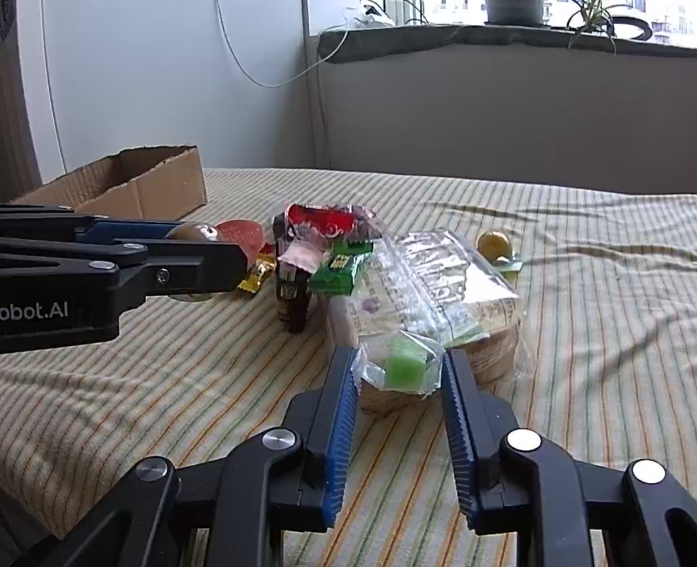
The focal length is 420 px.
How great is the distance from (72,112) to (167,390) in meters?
0.40

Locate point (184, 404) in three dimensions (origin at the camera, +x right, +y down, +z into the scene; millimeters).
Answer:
(-80, 58, 185)

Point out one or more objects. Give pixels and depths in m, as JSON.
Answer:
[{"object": "small yellow round snack", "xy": [493, 242], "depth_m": 0.272}]

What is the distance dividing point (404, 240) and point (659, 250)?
0.21 m

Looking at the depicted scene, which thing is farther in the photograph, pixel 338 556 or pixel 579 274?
pixel 579 274

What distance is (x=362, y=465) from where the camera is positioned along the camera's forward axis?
0.501ft

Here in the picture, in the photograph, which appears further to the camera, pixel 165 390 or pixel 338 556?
pixel 165 390

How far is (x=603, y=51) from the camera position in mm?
570

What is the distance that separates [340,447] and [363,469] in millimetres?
77

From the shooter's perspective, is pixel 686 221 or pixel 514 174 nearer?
pixel 686 221

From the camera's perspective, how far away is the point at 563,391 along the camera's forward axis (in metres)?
0.17

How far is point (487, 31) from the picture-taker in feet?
2.13

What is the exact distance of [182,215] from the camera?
399mm

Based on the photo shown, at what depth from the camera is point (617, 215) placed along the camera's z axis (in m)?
0.32

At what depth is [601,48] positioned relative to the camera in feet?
1.86

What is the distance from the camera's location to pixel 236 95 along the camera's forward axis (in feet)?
2.19

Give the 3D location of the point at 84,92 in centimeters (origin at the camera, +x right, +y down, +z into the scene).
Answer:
(-33.3, -22.3, 40.2)

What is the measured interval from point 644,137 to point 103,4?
914mm
